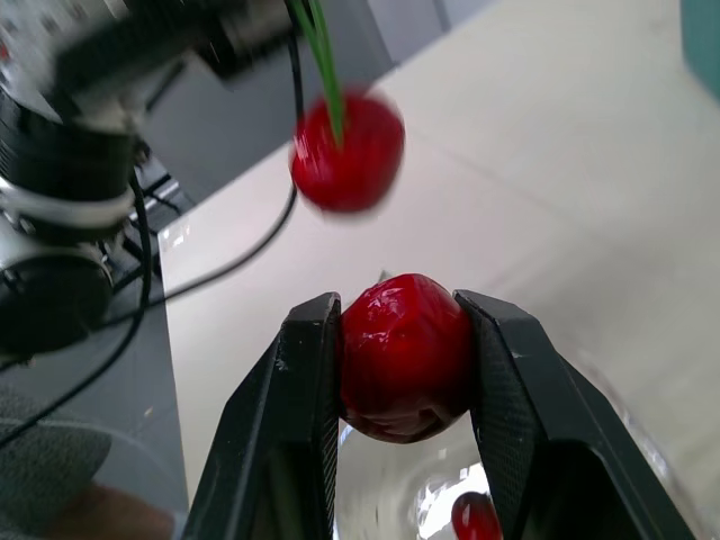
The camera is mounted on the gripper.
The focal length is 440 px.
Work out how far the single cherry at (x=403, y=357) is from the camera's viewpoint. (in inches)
3.1 inches.
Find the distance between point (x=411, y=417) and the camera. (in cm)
8.1 centimetres.
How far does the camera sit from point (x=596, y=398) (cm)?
6.1 centimetres.
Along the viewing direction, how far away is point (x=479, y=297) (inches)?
3.7 inches.
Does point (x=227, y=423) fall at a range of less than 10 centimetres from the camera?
Yep.
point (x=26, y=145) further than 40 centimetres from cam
Nope.
